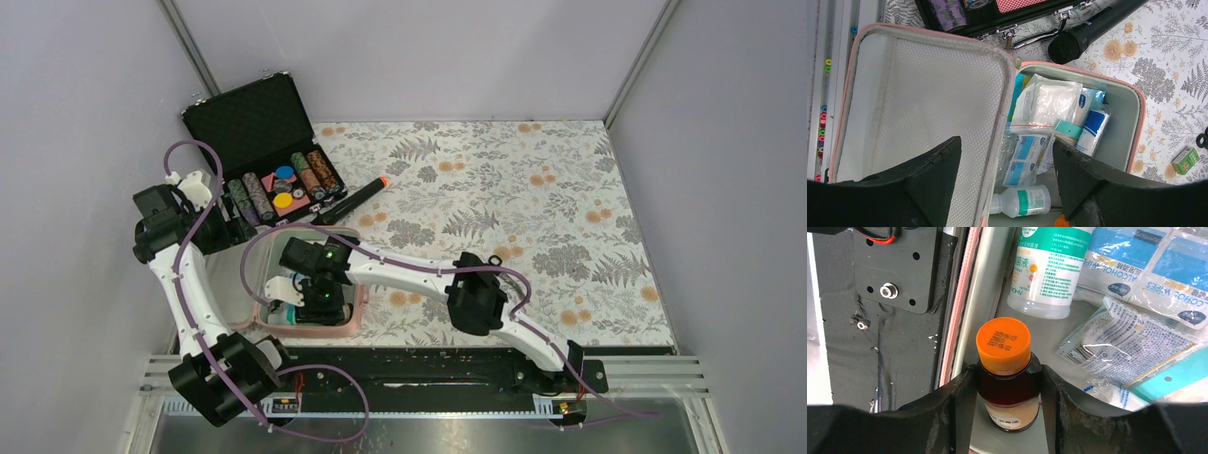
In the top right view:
Q: Which object, the small green box at pixel [1185, 160] or the gauze bag at pixel [1048, 101], has more distance to the camera? Tell me briefly.
A: The small green box sits farther back.
Q: Next: overall length of the small green box at pixel [1185, 160]. Tell me briefly.
A: Maybe 66 millimeters.
